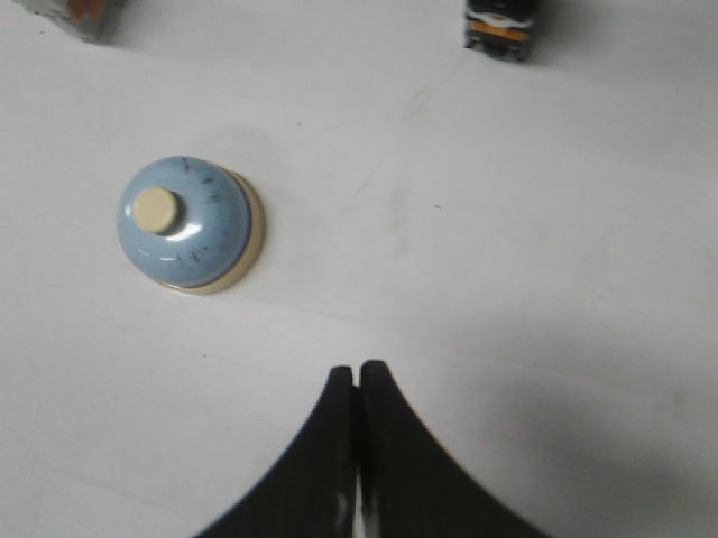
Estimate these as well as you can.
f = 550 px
**How far back from the lens is the bell seen at [184, 221]? Tell me briefly.**
It's 0.236 metres away.

**Would the bell seen at [184, 221] go between two walls 0.028 metres apart? Yes or no?**
No.

